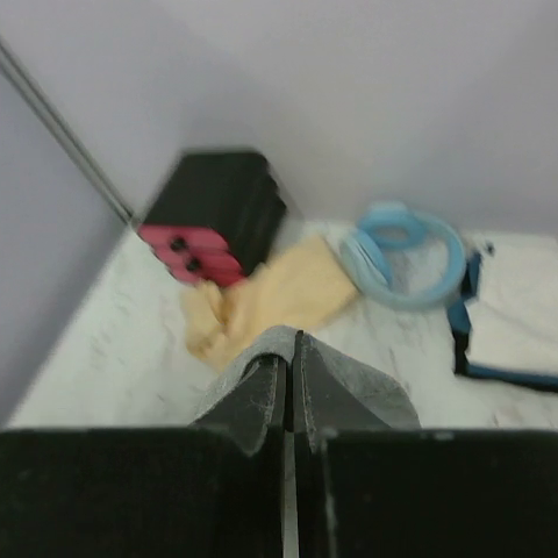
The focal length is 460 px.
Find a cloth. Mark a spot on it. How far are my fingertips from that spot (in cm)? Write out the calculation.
Where the fingertips would meet: at (290, 343), depth ≈ 14.9 cm
Cloth: at (302, 287), depth ≈ 79.2 cm
Ahead = object depth − fingertip depth = 79.2 − 14.9 = 64.3 cm
Right of the fingertips ≈ 1.3 cm
Down from the fingertips ≈ -0.8 cm
Total distance = √(ahead² + right² + down²) = √(64.3² + 1.3² + (-0.8)²) = 64.3 cm
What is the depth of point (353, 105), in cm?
68.2
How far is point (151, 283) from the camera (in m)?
0.95
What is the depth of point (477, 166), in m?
0.71
